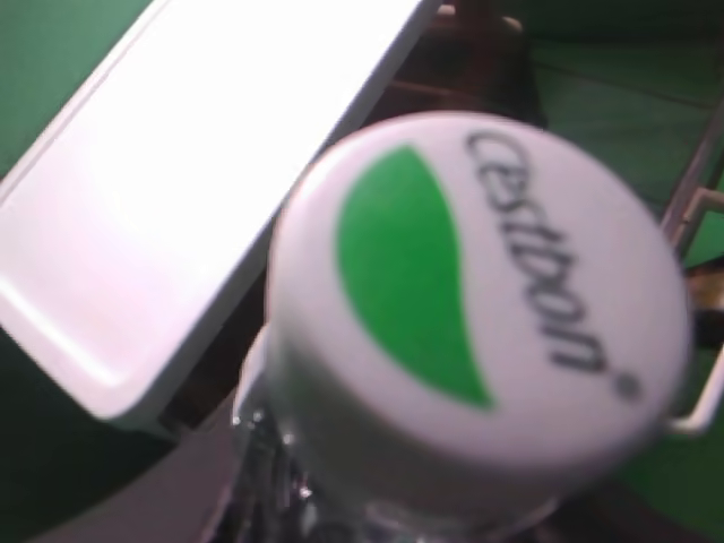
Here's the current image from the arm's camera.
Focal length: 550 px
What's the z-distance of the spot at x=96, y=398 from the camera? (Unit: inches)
9.6 inches
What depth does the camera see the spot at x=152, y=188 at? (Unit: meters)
0.313 meters
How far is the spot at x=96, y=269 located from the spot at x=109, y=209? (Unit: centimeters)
4.2 centimeters
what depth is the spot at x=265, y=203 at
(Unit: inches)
10.5 inches
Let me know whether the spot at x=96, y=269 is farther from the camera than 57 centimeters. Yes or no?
no
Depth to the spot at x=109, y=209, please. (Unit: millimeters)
319 millimeters
